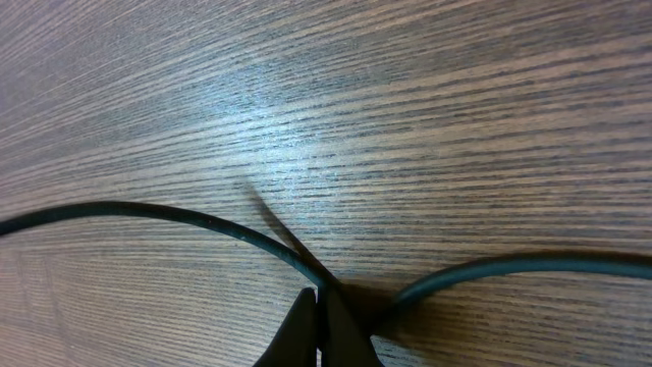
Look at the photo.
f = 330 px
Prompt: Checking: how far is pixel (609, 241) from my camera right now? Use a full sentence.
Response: In this image, the depth of pixel (609, 241) is roughly 6.7 centimetres.

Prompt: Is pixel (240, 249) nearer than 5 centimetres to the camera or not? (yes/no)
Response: no

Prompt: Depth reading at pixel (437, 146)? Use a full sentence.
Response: Relative to the camera, pixel (437, 146) sits at a depth of 8.0 centimetres.

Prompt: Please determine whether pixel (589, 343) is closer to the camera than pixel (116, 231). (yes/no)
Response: yes

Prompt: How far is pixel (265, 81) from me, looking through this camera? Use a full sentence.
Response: Relative to the camera, pixel (265, 81) sits at a depth of 10.1 centimetres.

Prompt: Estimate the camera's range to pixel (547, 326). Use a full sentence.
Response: From the viewpoint of this photo, pixel (547, 326) is 7.4 centimetres away.

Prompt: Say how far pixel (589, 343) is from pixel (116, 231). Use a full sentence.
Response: The real-world distance between pixel (589, 343) and pixel (116, 231) is approximately 16.7 centimetres.

